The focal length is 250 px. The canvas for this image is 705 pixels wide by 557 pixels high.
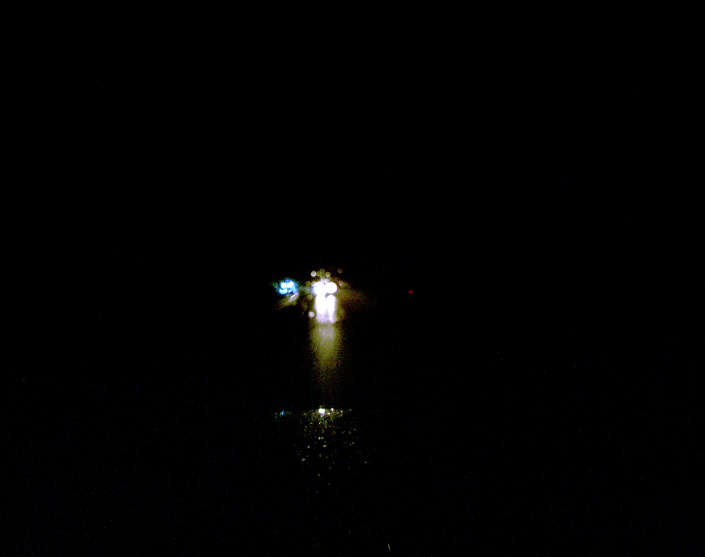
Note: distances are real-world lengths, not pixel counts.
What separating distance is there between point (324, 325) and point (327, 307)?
6183mm

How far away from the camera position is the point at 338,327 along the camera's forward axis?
28.9 feet

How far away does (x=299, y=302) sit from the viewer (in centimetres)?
1779

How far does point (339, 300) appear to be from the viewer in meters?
19.7

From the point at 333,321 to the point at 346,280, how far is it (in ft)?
110

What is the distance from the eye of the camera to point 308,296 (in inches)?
1007

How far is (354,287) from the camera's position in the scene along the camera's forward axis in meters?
43.8

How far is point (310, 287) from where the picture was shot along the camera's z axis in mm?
52481

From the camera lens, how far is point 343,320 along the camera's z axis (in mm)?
10159

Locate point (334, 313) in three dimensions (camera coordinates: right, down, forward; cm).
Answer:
(-100, 162, 1253)

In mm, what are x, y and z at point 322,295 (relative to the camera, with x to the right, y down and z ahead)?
(-3495, 1623, 27951)

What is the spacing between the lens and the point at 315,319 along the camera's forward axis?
35.8ft

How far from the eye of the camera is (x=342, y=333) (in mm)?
7833

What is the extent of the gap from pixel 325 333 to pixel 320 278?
5232 centimetres

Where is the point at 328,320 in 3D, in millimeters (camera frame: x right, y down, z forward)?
(-1063, 1655, 10409)

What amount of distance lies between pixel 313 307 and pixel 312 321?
5.53 m
